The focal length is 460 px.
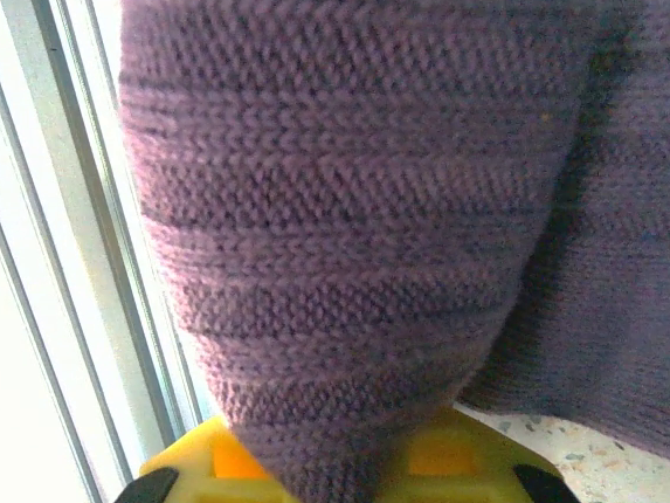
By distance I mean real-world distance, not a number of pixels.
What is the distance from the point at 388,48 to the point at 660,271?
0.180 ft

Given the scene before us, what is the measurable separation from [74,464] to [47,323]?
0.237 feet

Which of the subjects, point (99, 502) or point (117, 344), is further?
point (99, 502)

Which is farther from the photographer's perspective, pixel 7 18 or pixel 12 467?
pixel 12 467

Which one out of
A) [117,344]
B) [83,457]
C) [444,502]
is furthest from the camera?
[83,457]

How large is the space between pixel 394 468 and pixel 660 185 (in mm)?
56

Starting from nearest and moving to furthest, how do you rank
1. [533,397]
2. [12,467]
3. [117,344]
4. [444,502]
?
[444,502], [533,397], [117,344], [12,467]

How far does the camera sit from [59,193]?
0.141 m

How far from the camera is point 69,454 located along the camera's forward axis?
19.9cm

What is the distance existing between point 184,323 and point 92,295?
113 millimetres

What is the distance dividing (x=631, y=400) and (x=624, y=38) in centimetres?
5.7

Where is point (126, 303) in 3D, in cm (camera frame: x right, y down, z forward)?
(-7.1, 1.8, 15.7)

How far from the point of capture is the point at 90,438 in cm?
18.5

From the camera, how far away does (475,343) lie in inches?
2.64

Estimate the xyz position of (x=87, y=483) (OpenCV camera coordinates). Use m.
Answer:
(-0.108, 0.102, 0.201)

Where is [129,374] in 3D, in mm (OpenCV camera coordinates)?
(-72, 43, 161)

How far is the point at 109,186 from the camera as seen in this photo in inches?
5.62

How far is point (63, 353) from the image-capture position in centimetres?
17.3

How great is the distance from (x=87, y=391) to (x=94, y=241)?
0.065m

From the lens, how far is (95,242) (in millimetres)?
148

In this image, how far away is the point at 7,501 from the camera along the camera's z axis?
10.05 inches

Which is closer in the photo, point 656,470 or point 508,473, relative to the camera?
point 508,473

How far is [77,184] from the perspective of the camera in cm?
14.2
